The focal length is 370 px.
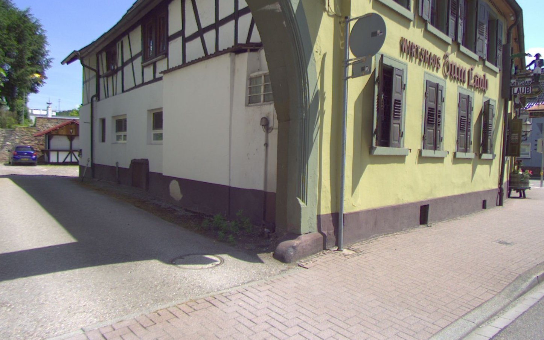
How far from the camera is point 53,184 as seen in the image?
479 inches

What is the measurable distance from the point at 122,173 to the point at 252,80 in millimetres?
7786

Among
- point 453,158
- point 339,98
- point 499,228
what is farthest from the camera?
point 453,158

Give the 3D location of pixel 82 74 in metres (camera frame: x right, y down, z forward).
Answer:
(-9.07, -4.40, 17.23)

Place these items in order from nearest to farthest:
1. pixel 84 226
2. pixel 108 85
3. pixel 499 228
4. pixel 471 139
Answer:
pixel 84 226
pixel 499 228
pixel 471 139
pixel 108 85

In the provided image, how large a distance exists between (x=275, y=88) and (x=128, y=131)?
323 inches

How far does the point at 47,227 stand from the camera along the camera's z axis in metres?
5.94

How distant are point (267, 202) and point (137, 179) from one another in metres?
6.55

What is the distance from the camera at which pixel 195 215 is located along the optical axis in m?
7.46

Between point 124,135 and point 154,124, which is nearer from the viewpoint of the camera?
point 154,124

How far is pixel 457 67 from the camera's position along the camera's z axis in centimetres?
896

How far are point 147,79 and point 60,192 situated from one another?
13.2ft

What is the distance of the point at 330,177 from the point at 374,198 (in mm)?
1186

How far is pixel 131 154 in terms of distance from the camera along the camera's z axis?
1195 cm

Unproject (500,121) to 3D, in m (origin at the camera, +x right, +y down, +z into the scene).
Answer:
(6.88, -1.41, 11.74)

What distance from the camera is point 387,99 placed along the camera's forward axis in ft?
22.9

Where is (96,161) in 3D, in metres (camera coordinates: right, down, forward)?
(-7.26, -0.34, 14.98)

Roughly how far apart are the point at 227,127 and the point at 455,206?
5818 mm

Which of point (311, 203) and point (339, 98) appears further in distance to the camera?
point (339, 98)

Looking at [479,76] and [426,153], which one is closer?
[426,153]

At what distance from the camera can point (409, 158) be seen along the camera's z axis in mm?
7341

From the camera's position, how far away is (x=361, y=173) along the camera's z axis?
611 cm

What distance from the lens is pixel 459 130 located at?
9.22 m
